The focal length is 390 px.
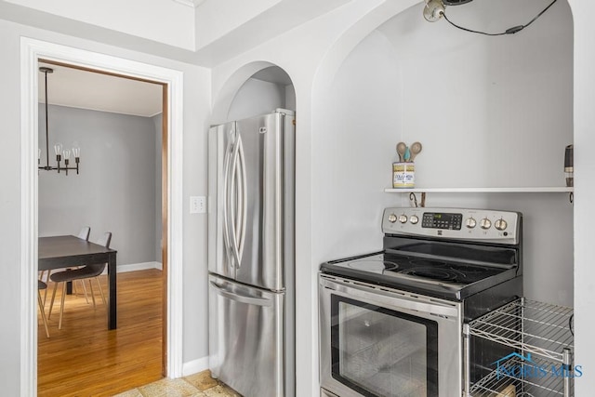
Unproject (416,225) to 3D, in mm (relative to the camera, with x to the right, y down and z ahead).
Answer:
(663, 151, 2191)

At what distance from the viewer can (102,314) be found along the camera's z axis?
4.06 meters

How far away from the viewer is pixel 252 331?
227 centimetres

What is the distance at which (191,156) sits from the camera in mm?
2736

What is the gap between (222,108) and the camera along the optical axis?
2807 millimetres

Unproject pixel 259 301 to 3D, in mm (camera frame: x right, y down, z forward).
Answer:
(-212, 581, 2203)

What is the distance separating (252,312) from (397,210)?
103cm

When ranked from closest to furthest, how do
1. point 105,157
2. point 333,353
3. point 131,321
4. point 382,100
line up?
point 333,353
point 382,100
point 131,321
point 105,157

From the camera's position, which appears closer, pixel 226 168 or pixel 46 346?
pixel 226 168

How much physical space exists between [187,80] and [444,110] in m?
1.70

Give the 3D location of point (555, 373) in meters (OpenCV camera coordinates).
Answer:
(0.99, 0.67, 1.50)

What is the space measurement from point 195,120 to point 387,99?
1.31 metres

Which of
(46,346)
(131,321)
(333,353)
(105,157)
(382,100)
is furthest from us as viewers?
(105,157)

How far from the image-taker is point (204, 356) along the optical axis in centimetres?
280

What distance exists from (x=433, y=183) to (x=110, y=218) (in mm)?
5128

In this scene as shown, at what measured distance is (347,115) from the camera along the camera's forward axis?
2125mm

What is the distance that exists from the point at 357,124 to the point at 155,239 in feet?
16.7

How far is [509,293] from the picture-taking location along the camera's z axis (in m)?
1.79

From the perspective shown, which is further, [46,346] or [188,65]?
[46,346]

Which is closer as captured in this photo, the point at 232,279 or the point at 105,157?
the point at 232,279

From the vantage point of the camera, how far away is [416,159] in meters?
2.40

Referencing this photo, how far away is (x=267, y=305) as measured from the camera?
2.17 meters

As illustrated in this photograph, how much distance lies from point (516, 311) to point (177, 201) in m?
2.09
